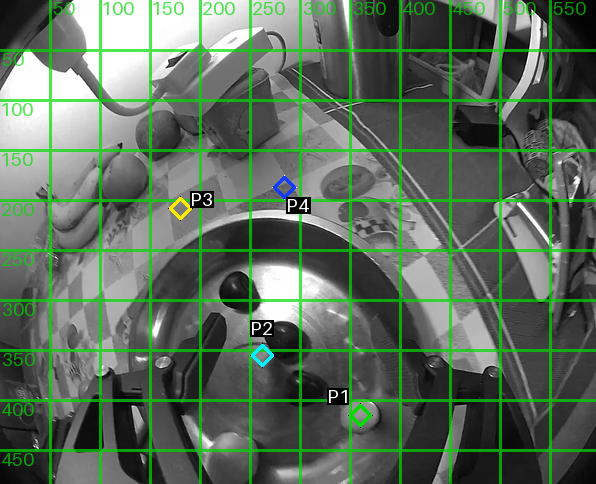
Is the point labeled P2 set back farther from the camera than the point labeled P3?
No.

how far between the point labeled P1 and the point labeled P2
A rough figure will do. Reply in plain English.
About 86 mm.

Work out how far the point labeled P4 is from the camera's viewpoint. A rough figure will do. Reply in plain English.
It's about 212 mm away.

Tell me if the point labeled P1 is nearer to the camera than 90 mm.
No.

